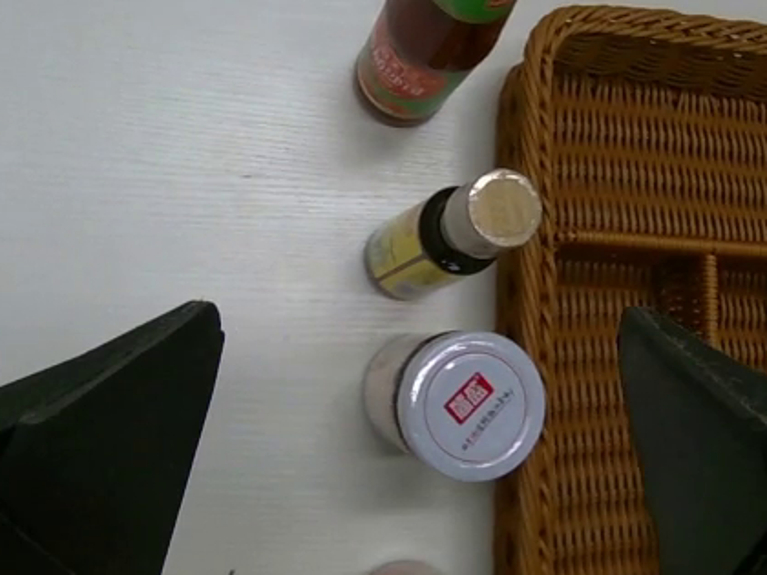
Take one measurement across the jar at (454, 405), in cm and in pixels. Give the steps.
True size ~ 5.9 cm
Edge pixels: (454, 331), (454, 479)
Size in the image = 479 - 331 = 148 px
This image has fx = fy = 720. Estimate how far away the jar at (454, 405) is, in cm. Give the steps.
Distance = focal length * true size / size in the image = 720 * 5.9 / 148 = 28.7 cm
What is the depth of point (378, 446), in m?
0.37
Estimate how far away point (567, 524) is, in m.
0.39
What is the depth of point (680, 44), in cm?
39.4
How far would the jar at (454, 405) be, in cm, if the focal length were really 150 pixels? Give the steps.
Distance = focal length * true size / size in the image = 150 * 5.9 / 148 = 6.0 cm
